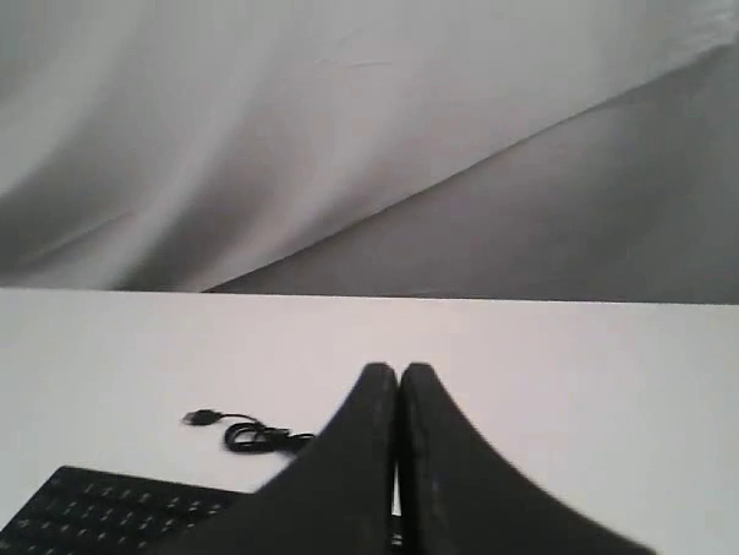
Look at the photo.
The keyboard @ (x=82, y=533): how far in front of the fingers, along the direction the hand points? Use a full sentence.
Ignoring sideways offset, the keyboard @ (x=82, y=533) is ahead of the fingertips along the gripper's pointing direction by 0.266 meters.

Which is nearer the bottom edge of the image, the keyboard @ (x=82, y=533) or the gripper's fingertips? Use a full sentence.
The keyboard @ (x=82, y=533) is nearer the bottom of the image than the gripper's fingertips.

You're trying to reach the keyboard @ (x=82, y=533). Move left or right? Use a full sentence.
Measured against the claw, the keyboard @ (x=82, y=533) lies left.

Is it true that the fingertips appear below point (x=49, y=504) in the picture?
No.

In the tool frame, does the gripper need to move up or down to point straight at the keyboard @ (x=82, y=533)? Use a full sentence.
For pointing at the keyboard @ (x=82, y=533), the required vertical shift in the gripper's own frame is down.

